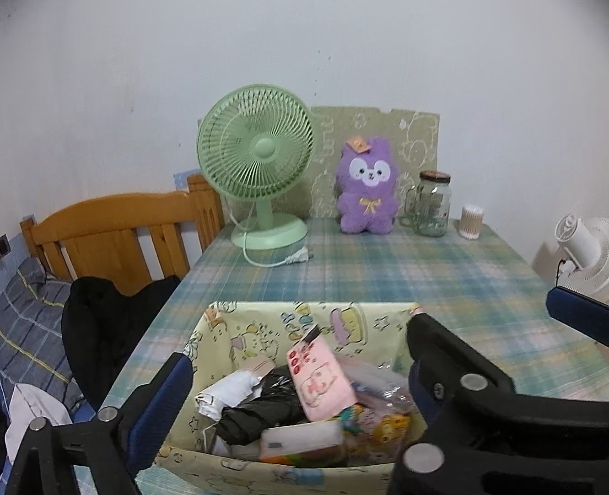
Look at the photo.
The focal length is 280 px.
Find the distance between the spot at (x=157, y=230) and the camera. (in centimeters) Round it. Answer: 73 cm
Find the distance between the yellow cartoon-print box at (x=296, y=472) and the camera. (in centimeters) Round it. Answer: 11 cm
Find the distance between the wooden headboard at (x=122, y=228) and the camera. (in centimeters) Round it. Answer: 73 cm
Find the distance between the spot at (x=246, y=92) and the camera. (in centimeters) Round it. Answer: 42 cm
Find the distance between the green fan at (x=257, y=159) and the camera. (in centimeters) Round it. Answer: 45 cm
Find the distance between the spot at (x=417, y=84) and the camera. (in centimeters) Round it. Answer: 56 cm
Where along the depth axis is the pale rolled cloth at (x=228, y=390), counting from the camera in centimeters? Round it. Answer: 19 cm
